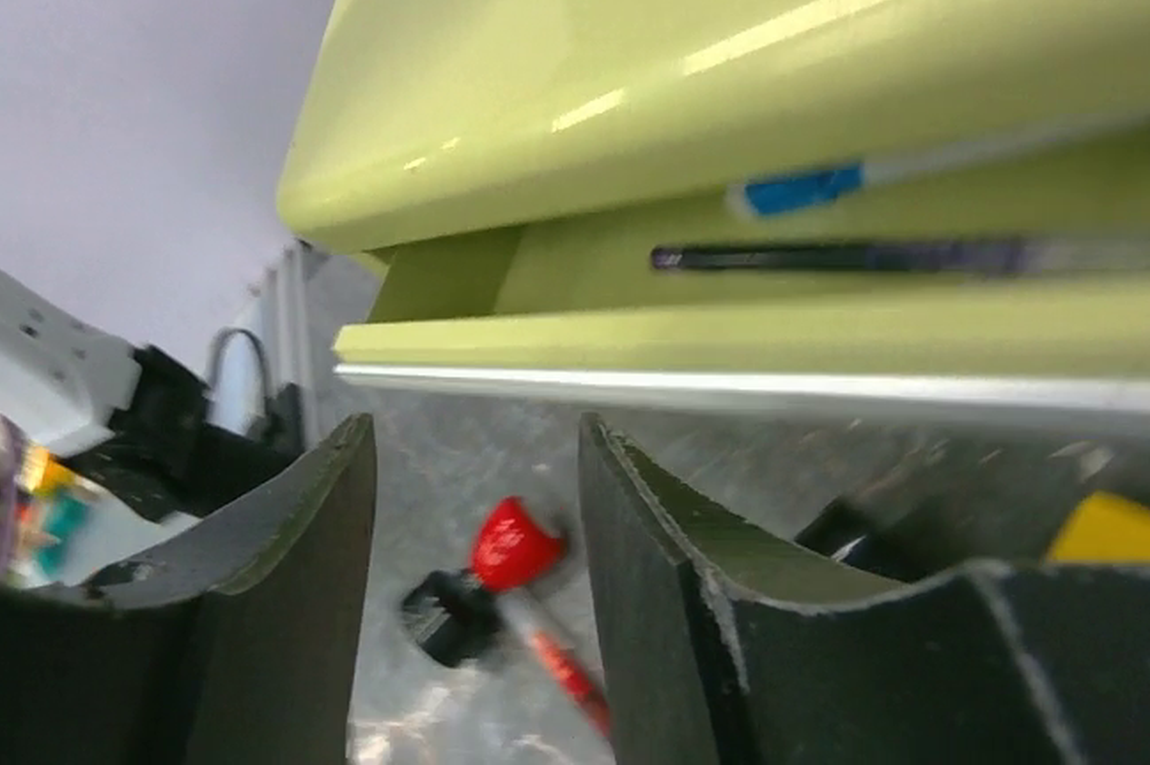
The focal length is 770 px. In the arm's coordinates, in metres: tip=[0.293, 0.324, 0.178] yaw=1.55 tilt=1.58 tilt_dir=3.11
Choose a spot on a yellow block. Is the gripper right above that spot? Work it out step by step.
Yellow block: at (1117, 530)
Spot straight below the gripper: (840, 645)
Offset right in the image: about 0.083 m
Offset up in the image: about 0.008 m
Image right, in the arm's axes = (cos(yaw), sin(yaw)) = (cos(1.55), sin(1.55)) = (0.021, 1.000)
Image up, in the arm's axes = (-sin(yaw), cos(yaw)) = (-1.000, 0.021)
Move = offset right * image right + offset up * image up = 0.083 * (0.021, 1.000) + 0.008 * (-1.000, 0.021) = (-0.006, 0.083) m
New position = tip + move = (0.293, 0.324) + (-0.006, 0.083) = (0.287, 0.407) m
Length of the move = sqrt((-0.006)^2 + 0.083^2) = 0.083 m
Lined up (within 0.02 m)? 0.083 >= 0.02, so no
